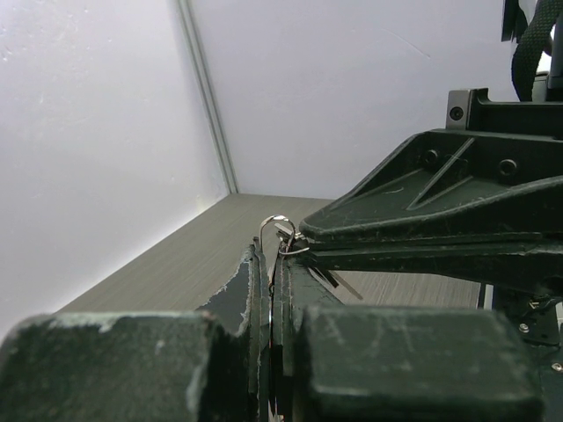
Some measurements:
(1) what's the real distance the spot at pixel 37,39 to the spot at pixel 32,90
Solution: 3.7 in
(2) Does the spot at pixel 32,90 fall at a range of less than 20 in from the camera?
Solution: Nope
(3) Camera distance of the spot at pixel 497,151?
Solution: 5.0 in
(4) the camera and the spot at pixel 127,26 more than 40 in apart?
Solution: Nope
